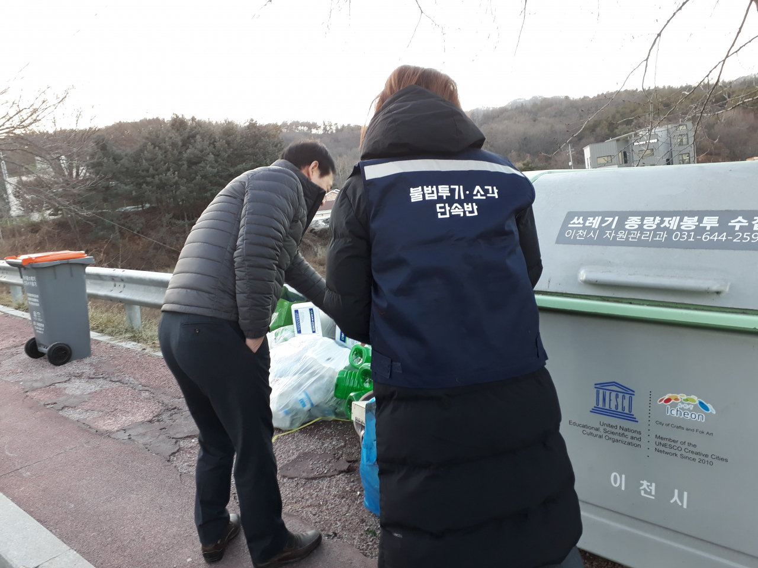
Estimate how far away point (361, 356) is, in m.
3.613
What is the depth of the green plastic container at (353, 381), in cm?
359.5
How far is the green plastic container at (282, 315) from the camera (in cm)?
472.7
